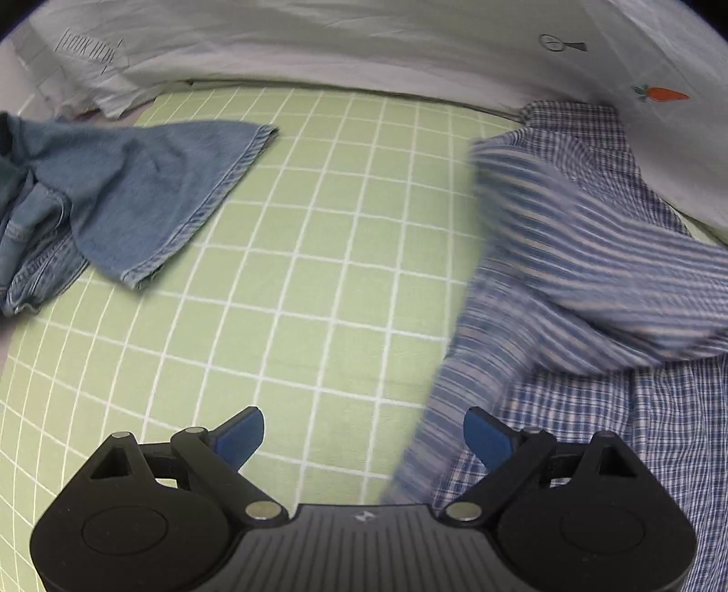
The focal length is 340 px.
Q: For this image, determine the depth of pixel x=338, y=418. Use cm. Digits only.
A: 20.4
Q: What's the z-distance of pixel x=214, y=360 from the camera in cm? Digits only.
A: 21.2
Q: What's the camera depth reading for pixel x=293, y=150 in cm? Digits only.
A: 28.6
Q: How distant is pixel x=214, y=360 from pixel x=300, y=128 in cm? Digits only.
A: 24.8
Q: Which one is deeper in the image, pixel x=300, y=128 or pixel x=373, y=232?
A: pixel x=300, y=128
Q: Report the depth value at pixel x=593, y=256. Use cm. Digits only.
A: 20.4
